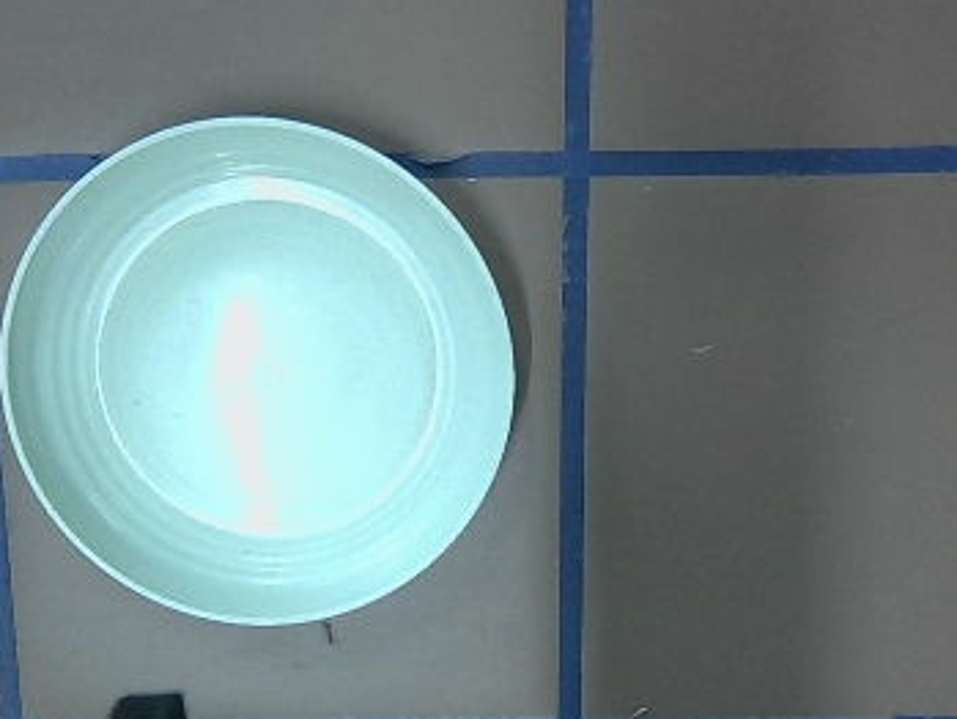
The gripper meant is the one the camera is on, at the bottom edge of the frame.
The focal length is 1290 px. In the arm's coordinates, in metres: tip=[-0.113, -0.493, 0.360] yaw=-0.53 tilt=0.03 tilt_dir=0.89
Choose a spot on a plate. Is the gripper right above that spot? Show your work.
Plate: at (259, 347)
Going straight down, the gripper lands at: (525, 346)
Offset right in the picture ≈ -0.105 m
Offset up in the picture ≈ 0.002 m
Picture right, in the arm's axes = (cos(yaw), sin(yaw)) = (cos(-0.53), sin(-0.53)) = (0.863, -0.506)
Picture up, in the arm's axes = (-sin(yaw), cos(yaw)) = (0.506, 0.863)
Move = offset right × picture right + offset up × picture up = -0.105 × (0.863, -0.506) + 0.002 × (0.506, 0.863) = (-0.090, 0.055) m
Target = tip + move = (-0.113, -0.493) + (-0.090, 0.055) = (-0.203, -0.438) m
Length of the move = √((-0.090)² + 0.055²) = 0.105 m
Lined up (within 0.02 m)? 0.105 ≥ 0.02, so no
